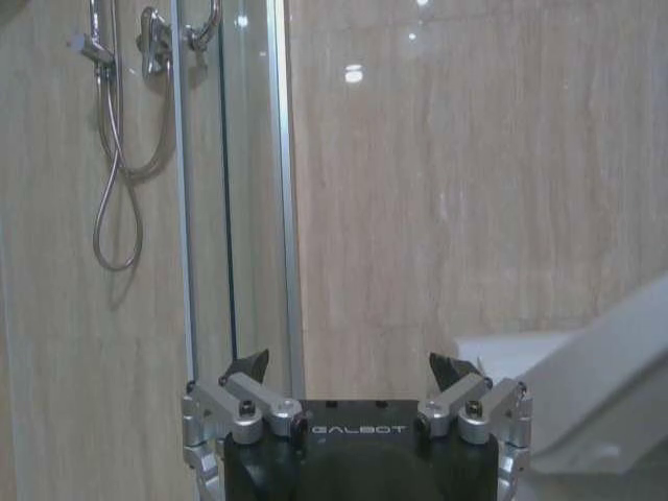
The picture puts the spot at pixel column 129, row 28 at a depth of 39.4 inches.
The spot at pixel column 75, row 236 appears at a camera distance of 39.3 inches.
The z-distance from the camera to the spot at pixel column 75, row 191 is 39.5 inches.
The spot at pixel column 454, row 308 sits 34.3 inches from the camera.
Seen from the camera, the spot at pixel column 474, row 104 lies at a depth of 35.0 inches.
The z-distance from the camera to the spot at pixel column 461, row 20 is 35.4 inches.
